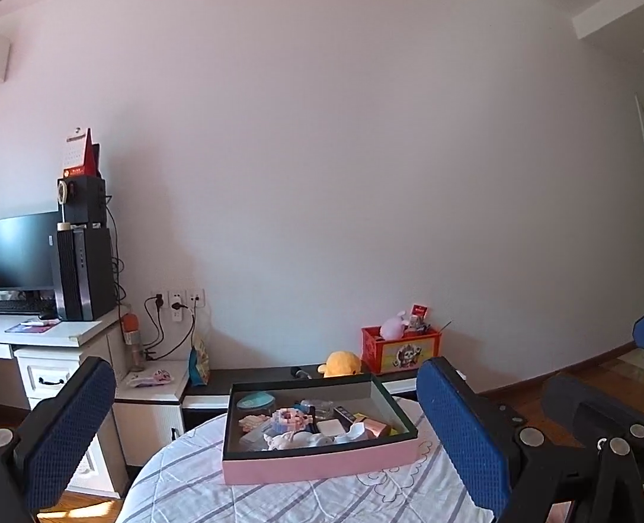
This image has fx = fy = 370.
> What distance separates the point at (175,383) from the camera, in feet?
About 4.4 feet
> Camera distance of the point at (502,234), in feet?
About 6.1 feet
> The point at (218,161) — depth, in feet?
About 5.2 feet
> Is the point at (565,207) nearer to the point the photo was taken from than the point at (506,437)?
No
